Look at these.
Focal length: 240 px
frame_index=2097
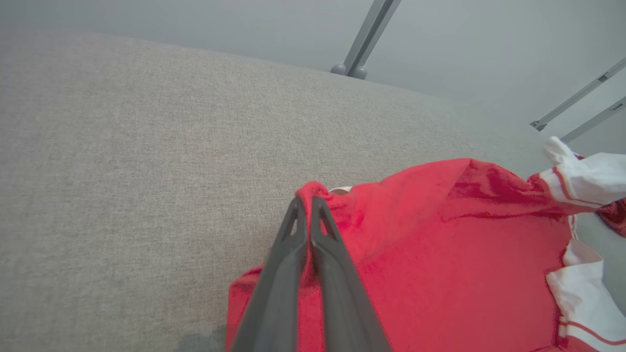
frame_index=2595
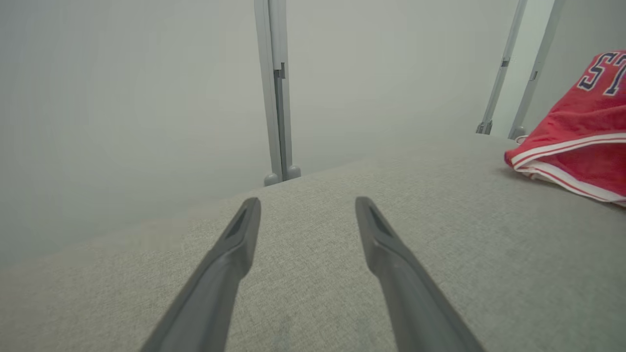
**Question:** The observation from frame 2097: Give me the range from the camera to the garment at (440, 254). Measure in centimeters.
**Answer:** 20.9 cm.

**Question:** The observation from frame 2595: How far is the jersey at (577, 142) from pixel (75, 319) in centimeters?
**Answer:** 55.0 cm.

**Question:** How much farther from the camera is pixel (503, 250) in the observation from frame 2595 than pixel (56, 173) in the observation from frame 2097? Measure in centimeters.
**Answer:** 6.9 cm.

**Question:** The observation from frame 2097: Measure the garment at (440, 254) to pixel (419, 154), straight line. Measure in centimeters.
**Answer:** 12.9 cm.

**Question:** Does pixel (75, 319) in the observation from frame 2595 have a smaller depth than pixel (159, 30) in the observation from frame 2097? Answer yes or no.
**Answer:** Yes.

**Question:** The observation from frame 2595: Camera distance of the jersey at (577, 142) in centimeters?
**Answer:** 28.6 cm.

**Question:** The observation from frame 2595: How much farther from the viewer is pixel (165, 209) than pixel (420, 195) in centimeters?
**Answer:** 24.1 cm.

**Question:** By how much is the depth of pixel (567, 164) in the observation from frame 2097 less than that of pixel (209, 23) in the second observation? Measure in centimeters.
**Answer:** 22.6 cm.

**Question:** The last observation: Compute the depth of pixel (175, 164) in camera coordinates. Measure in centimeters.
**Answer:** 51.1 cm.

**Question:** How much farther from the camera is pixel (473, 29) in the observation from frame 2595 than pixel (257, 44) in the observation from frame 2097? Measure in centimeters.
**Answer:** 24.0 cm.

